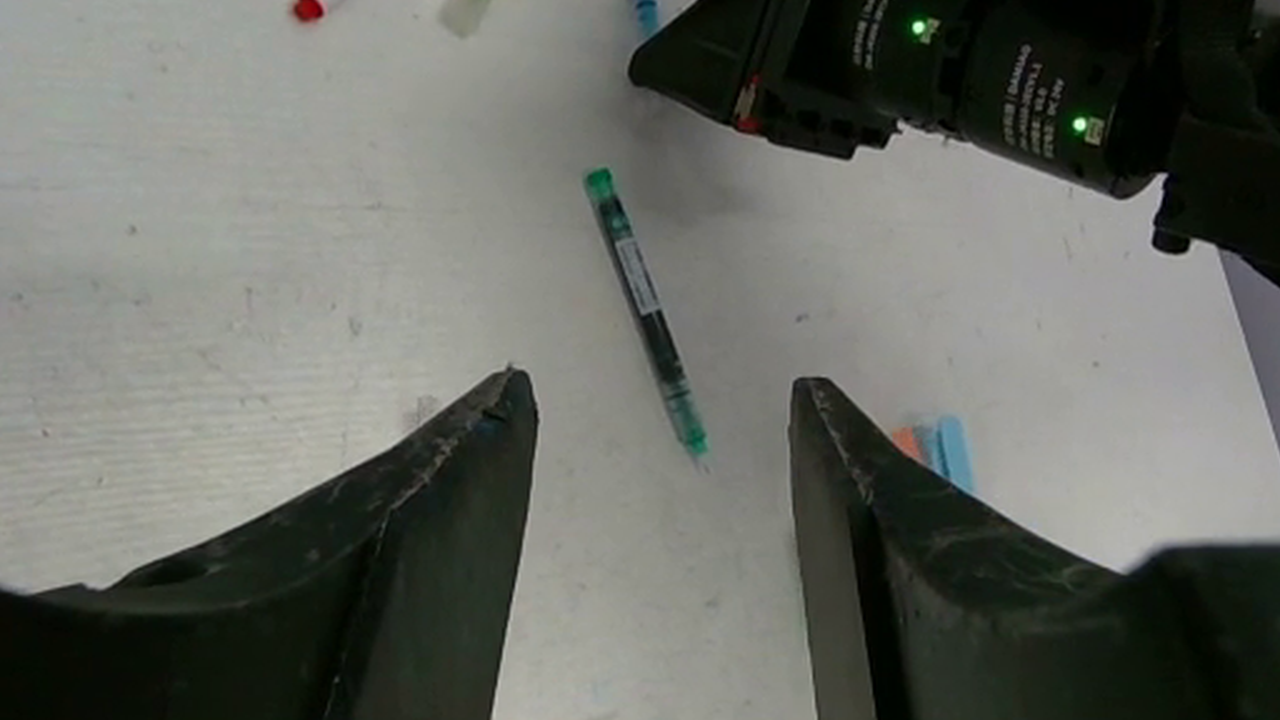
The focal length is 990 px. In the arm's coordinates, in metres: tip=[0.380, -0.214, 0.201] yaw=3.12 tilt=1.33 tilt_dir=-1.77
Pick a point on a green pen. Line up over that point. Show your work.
Green pen: pixel (643, 308)
Where the gripper would land: (296, 533)
Gap right in the image ≈ 0.111 m
Gap up in the image ≈ 0.093 m
Image right, in the arm's axes = (cos(yaw), sin(yaw)) = (cos(3.12), sin(3.12)) = (-1.000, 0.022)
Image up, in the arm's axes = (-sin(yaw), cos(yaw)) = (-0.022, -1.000)
Move = gap right × image right + gap up × image up = 0.111 × (-1.000, 0.022) + 0.093 × (-0.022, -1.000) = (-0.113, -0.091) m
Target = tip + move = (0.380, -0.214) + (-0.113, -0.091) = (0.267, -0.305) m
Distance to move = √((-0.113)² + (-0.091)²) = 0.145 m
Lined up already (within 0.02 m)? 0.145 ≥ 0.02, so no
